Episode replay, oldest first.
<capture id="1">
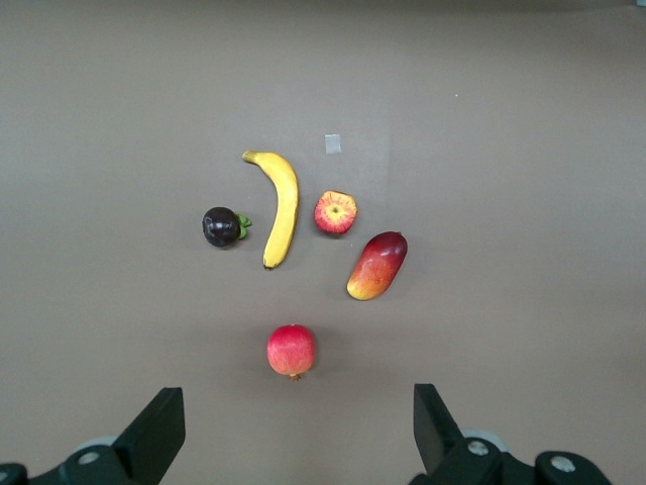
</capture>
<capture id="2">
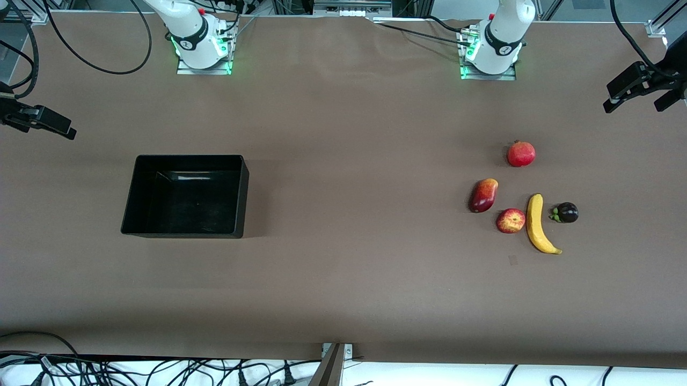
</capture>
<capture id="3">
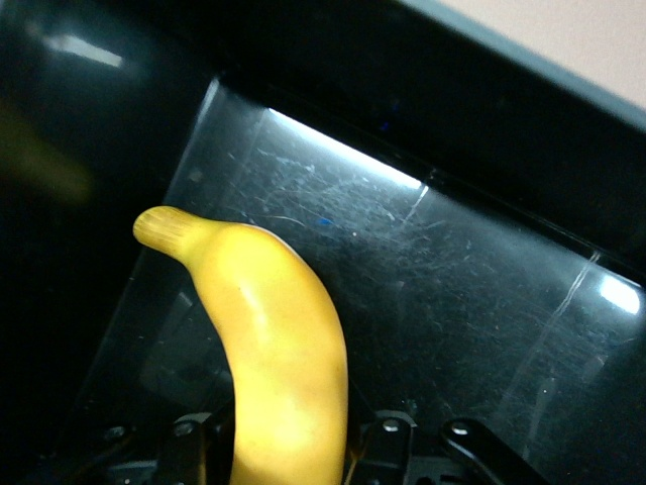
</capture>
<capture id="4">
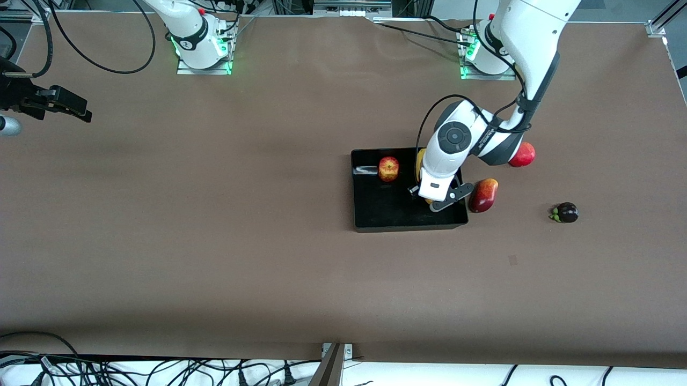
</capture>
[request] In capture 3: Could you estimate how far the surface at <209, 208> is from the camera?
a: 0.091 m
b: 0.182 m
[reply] b
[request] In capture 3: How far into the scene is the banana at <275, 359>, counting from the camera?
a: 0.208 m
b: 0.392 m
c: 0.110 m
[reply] c
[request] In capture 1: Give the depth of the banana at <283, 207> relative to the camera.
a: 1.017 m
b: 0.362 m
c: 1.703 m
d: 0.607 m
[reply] d
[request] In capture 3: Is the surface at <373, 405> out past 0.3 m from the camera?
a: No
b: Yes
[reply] a
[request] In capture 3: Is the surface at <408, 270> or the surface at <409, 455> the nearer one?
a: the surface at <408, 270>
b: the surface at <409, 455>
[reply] b
